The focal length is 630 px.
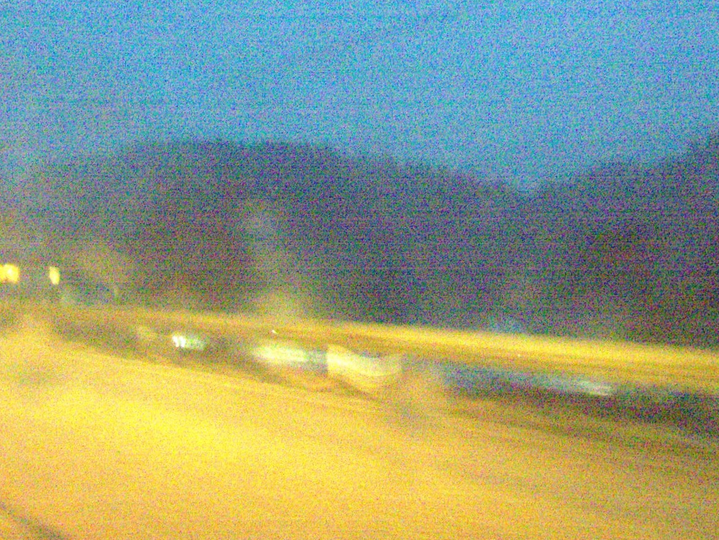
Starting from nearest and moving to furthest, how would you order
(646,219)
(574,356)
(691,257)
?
(574,356) < (646,219) < (691,257)

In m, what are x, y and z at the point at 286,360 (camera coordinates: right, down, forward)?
(-3.25, 3.82, 27.32)

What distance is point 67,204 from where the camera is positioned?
3170 mm

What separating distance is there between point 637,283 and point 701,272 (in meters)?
2.60

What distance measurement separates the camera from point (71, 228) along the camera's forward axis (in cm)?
327

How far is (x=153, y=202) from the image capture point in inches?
1293

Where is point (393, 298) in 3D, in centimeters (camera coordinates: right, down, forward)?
(261, 221, 5159)

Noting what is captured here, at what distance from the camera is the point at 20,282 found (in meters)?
68.2

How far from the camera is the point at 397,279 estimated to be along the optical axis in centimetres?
5257

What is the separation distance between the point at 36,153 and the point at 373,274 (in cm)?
4906

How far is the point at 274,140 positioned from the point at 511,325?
16.2 ft

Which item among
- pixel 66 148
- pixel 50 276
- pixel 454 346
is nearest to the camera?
pixel 66 148

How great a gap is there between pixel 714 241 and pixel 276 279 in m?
18.2

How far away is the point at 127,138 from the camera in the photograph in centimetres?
286

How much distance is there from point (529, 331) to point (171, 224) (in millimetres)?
32060

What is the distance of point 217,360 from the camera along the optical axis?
97.8ft

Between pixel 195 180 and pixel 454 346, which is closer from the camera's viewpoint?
pixel 454 346

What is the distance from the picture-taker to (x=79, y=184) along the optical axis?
10.5 feet

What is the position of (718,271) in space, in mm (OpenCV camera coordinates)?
(11040, 35, 20452)

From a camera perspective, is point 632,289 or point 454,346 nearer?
point 454,346

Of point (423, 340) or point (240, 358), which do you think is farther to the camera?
point (240, 358)

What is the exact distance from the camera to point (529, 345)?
20.6 feet

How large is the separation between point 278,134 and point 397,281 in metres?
50.6
